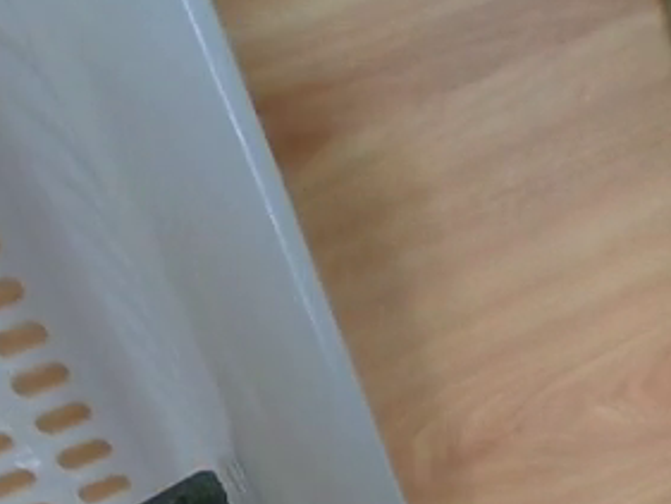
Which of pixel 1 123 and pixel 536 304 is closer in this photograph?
pixel 1 123

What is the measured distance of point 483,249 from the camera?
0.677ft

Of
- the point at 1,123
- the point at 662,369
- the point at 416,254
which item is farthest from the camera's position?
the point at 662,369

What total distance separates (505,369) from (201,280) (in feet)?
0.244

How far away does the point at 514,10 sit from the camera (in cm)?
18.9

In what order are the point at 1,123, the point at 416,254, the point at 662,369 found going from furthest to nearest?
1. the point at 662,369
2. the point at 416,254
3. the point at 1,123

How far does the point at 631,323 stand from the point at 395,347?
0.195 ft

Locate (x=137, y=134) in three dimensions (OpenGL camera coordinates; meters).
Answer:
(-0.035, 0.021, -0.182)

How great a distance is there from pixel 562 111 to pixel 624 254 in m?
0.039

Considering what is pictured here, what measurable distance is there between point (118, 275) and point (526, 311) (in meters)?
0.089

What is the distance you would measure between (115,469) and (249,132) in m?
0.078

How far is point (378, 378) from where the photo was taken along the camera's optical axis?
8.41 inches

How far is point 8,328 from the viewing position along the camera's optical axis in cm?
19.2

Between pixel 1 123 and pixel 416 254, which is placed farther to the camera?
pixel 416 254

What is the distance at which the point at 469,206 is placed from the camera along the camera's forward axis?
0.202 meters

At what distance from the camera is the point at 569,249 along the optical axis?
0.210 m

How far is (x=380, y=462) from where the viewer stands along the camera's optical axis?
22.0 centimetres

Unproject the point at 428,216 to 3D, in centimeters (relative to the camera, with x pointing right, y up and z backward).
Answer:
(2.0, 0.7, -20.1)

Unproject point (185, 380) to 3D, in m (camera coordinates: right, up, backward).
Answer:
(-0.031, -0.027, -0.199)

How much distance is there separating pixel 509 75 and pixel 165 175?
0.232 ft

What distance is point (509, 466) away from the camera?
0.230m

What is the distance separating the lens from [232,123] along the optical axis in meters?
0.184

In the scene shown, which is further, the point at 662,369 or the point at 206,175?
the point at 662,369
